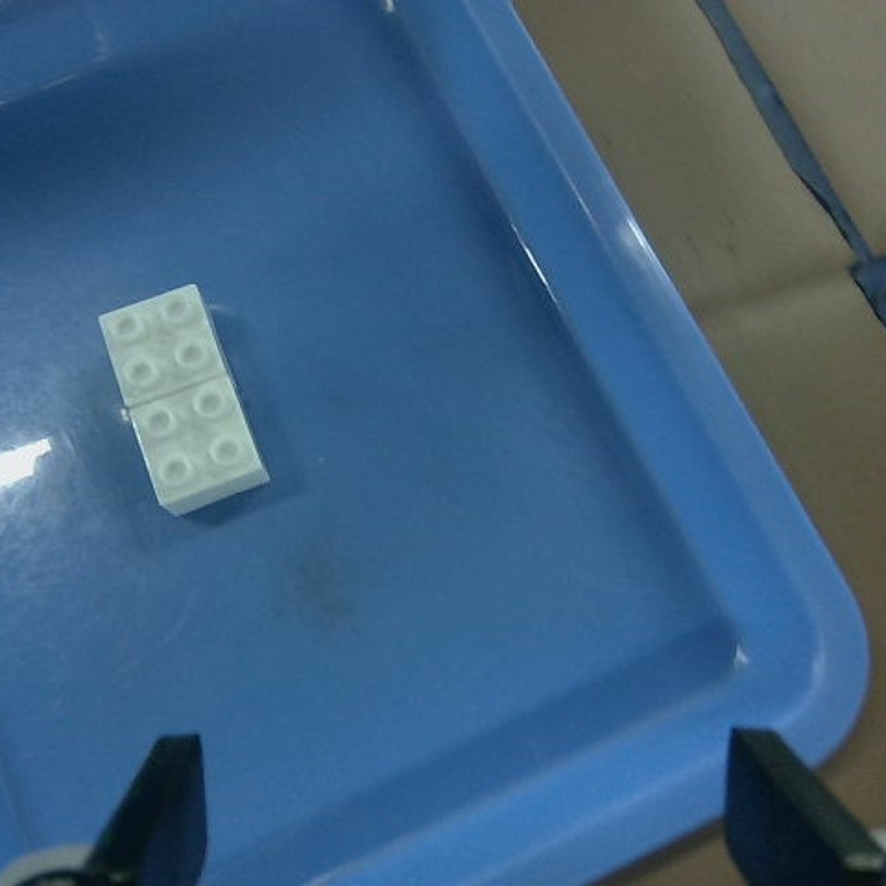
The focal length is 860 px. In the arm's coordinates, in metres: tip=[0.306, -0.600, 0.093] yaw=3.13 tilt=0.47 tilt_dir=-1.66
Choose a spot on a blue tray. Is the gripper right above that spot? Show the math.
Blue tray: at (464, 654)
Where the gripper would land: (429, 755)
Gap right in the image ≈ 0.012 m
Gap up in the image ≈ 0.029 m
Image right, in the arm's axes = (cos(yaw), sin(yaw)) = (cos(3.13), sin(3.13)) = (-1.000, 0.012)
Image up, in the arm's axes = (-sin(yaw), cos(yaw)) = (-0.012, -1.000)
Move = gap right × image right + gap up × image up = 0.012 × (-1.000, 0.012) + 0.029 × (-0.012, -1.000) = (-0.012, -0.029) m
Target = tip + move = (0.306, -0.600) + (-0.012, -0.029) = (0.294, -0.629) m
Length of the move = √((-0.012)² + (-0.029)²) = 0.031 m
Lined up (within 0.02 m)? 0.031 ≥ 0.02, so no
